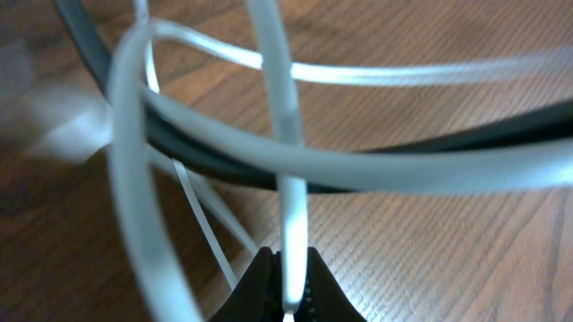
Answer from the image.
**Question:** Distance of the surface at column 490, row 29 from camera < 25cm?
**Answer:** yes

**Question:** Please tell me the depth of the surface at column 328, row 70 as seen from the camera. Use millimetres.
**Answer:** 138mm

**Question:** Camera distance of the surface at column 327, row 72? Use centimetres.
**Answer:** 13.8cm

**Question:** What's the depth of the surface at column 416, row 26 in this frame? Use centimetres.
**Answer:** 16.2cm

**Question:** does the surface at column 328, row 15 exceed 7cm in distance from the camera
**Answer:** yes

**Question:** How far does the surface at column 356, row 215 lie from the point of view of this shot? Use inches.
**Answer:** 5.3in

